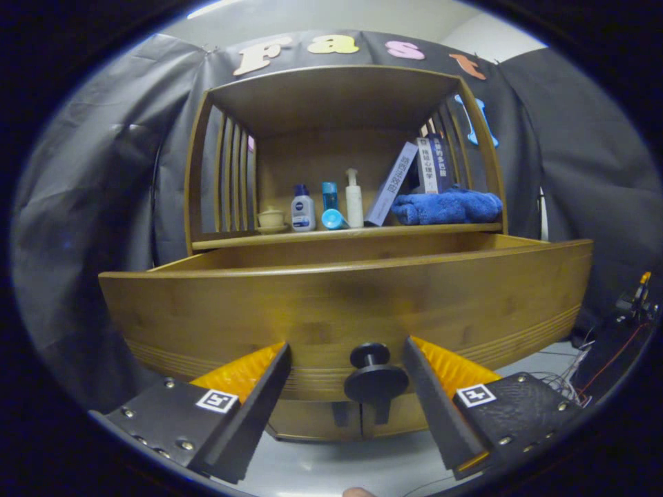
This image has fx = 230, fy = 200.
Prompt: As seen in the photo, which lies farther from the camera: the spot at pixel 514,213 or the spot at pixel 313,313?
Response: The spot at pixel 514,213

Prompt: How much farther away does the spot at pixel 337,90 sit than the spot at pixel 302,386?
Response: 24.9 cm

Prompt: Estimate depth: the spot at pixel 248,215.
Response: 61.3 cm

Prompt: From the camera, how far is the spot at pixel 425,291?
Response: 13.8 cm

